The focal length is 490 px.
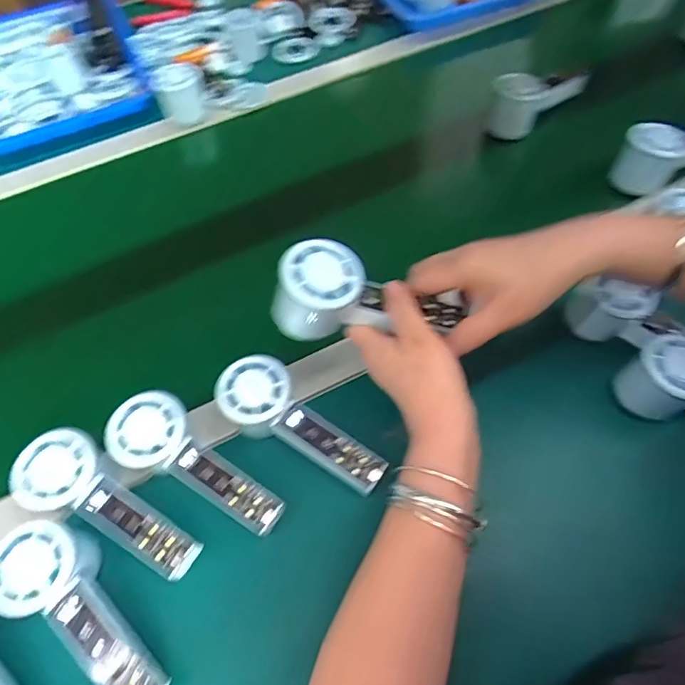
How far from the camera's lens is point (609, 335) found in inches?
18.30

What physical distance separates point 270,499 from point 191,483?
0.209 ft

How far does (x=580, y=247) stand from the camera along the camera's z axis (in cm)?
33.1

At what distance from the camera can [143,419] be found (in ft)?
1.29

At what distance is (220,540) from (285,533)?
5.3 centimetres

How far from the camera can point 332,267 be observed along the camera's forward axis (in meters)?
0.36

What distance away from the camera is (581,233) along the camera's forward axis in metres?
0.33

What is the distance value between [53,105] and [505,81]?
0.61 meters

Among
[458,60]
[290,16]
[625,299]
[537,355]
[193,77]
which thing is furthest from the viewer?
[458,60]

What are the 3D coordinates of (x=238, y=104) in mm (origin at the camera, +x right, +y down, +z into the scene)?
(-145, -333, 691)

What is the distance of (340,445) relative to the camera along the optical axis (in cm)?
40.4

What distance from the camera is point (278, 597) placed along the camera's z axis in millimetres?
400

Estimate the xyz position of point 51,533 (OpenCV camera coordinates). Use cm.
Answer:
(-20.9, 13.7, 35.5)

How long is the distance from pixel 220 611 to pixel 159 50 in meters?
0.81

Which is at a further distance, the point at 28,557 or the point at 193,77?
the point at 193,77

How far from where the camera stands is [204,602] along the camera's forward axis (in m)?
0.39

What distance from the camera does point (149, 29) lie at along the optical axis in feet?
2.62

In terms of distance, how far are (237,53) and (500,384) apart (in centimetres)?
61.7

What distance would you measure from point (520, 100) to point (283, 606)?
618 millimetres

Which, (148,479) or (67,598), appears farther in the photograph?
(148,479)

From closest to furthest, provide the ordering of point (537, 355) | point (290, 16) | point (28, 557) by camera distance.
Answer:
1. point (28, 557)
2. point (537, 355)
3. point (290, 16)

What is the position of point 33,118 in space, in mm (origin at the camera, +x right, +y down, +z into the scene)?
(-423, -307, 678)

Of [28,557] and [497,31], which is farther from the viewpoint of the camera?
[497,31]
